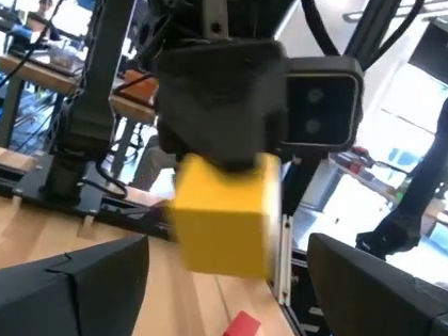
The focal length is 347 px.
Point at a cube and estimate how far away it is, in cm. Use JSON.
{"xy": [223, 213], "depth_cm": 9.9}
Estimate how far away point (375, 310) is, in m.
0.07
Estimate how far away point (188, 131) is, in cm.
14.0
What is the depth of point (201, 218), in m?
0.10
